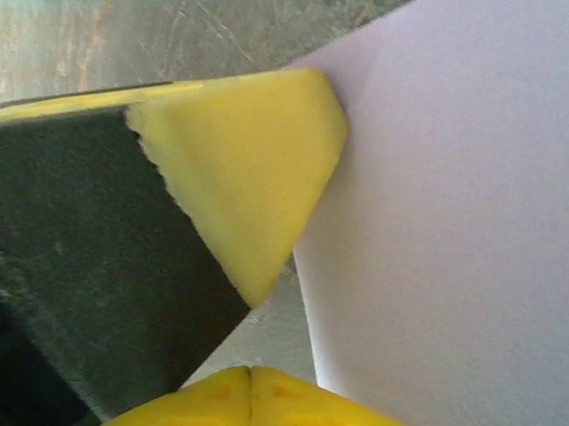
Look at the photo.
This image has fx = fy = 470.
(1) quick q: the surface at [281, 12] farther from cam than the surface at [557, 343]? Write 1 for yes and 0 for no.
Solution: 1
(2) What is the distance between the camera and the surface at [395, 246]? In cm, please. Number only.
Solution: 8.7
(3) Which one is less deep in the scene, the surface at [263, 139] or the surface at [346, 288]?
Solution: surface at [263, 139]
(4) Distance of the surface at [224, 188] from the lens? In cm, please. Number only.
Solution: 6.8
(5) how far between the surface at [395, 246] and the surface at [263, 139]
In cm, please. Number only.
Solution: 3.3
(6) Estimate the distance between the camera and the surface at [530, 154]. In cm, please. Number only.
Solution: 6.6
